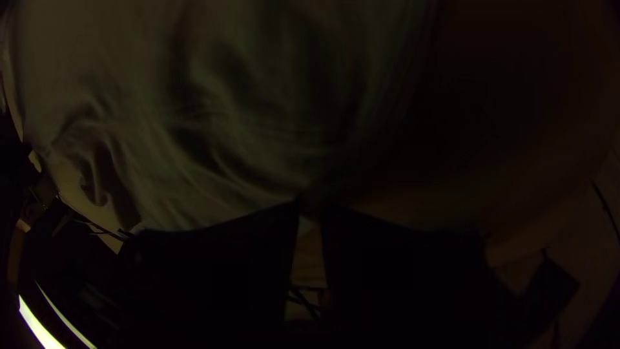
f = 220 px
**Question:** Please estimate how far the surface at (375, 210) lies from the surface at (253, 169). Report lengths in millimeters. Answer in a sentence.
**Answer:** The Euclidean distance from the surface at (375, 210) to the surface at (253, 169) measures 66 millimeters.

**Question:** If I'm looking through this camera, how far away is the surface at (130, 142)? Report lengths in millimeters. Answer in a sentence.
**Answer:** The surface at (130, 142) lies at roughly 101 millimeters from the camera.

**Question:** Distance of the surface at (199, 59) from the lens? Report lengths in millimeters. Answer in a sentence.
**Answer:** In camera coordinates, the surface at (199, 59) has a depth of 71 millimeters.

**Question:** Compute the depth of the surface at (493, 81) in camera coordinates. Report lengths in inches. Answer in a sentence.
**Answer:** The distance between the lens and the surface at (493, 81) is 2.4 inches.

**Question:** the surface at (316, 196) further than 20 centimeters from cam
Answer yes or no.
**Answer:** No.

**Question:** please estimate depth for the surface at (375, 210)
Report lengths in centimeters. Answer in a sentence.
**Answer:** Seen from the camera, the surface at (375, 210) lies at a depth of 11.1 centimeters.

